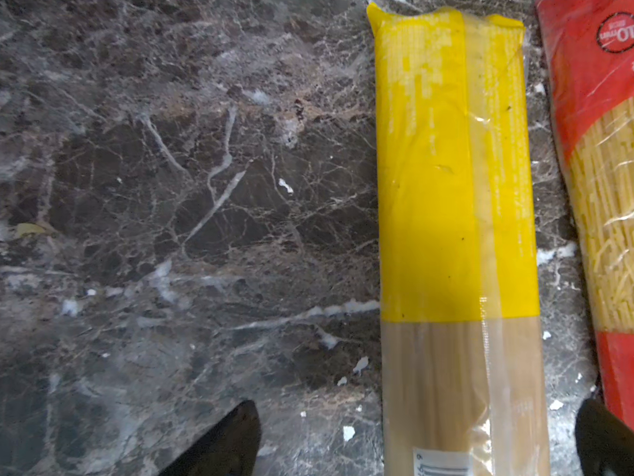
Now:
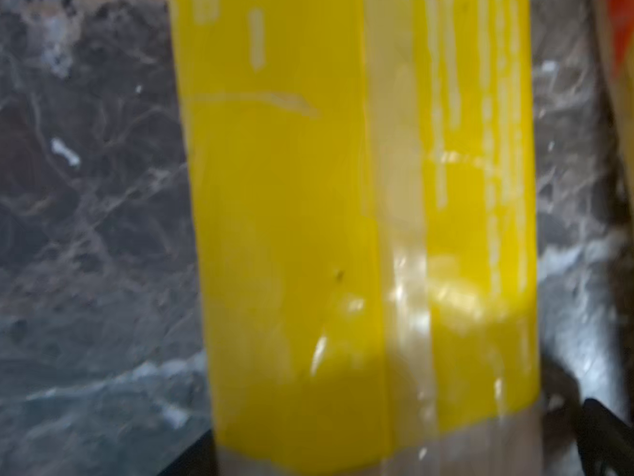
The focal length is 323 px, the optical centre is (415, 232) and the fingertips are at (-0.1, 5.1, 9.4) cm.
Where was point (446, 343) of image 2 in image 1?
[503, 276]
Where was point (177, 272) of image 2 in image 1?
[341, 254]
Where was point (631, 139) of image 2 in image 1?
[575, 196]
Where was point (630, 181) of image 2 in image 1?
[576, 216]
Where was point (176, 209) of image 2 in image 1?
[345, 219]
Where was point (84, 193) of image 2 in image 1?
[293, 208]
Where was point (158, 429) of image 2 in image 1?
[317, 349]
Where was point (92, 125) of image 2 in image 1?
[303, 173]
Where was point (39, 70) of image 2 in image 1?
[278, 144]
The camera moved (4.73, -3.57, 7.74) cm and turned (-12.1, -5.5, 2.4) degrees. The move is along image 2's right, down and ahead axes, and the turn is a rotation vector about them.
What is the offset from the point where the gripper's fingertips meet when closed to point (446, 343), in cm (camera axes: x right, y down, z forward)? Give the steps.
Same point in image 1: (503, 276)
Lens distortion: small
Corrected for the turn = (503, 276) rotated by (12.1, 5.5, -2.4) degrees = (537, 203)
Shift in y = 203 - 343 = -140 px
Pixels from centre = 203 - 232 = -29 px
Depth = (focal length * move down - pixels from centre * move ahead) / shift = (323 * (-3.57) - (-29) * 7.74) / (-140) = (-1153.11 - (-224.46)) / (-140) = -928.65 / (-140) = 6.6 cm
Right of the camera ~ 0.6 cm
Down from the camera ~ 2.1 cm
Offset = (right, down, depth) - fingertips = (0.6, 2.1, 6.6) - (-0.1, 5.1, 9.4) = (0.7, -3.0, -2.8) cm
Would the fingertips close on that exact spot? no
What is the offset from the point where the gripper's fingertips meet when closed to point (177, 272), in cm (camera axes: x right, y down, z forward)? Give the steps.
Same point in image 1: (341, 254)
Lens distortion: small
Corrected for the turn = (341, 254) rotated by (12.1, 5.5, -2.4) degrees = (372, 188)
Shift in x = 372 - 177 = 195 px
Pixels from centre = 372 - 415 = -43 px
Depth = (focal length * move right - pixels from centre * move ahead) / shift = (323 * 4.73 - (-43) * 7.74) / 195 = (1527.79 - (-332.82)) / 195 = 1860.61 / 195 = 9.5 cm
Right of the camera = (x - centre x) * depth / focal length = (177 - 415) * 9.5 / 323 = -7.0 cm
Down from the camera = (y - centre y) * depth / focal length = (272 - 232) * 9.5 / 323 = 1.2 cm
Offset = (right, down, depth) - fingertips = (-7.0, 1.2, 9.5) - (-0.1, 5.1, 9.4) = (-6.9, -3.9, 0.1) cm
Would the fingertips close on that exact spot? no
